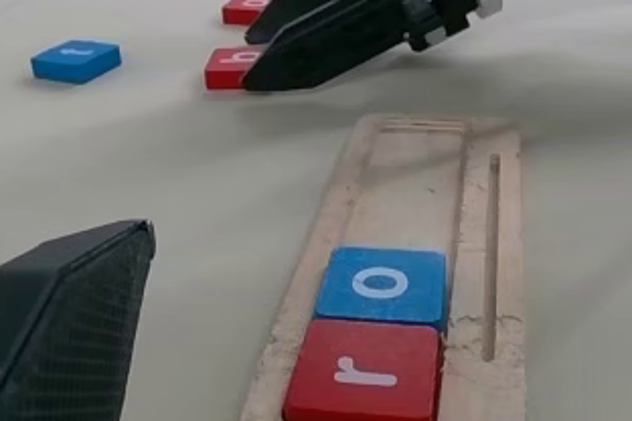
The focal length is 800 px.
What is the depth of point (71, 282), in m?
0.076
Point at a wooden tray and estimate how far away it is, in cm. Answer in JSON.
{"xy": [424, 183], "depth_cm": 25.9}
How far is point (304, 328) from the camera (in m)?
0.193
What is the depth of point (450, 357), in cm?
18.2
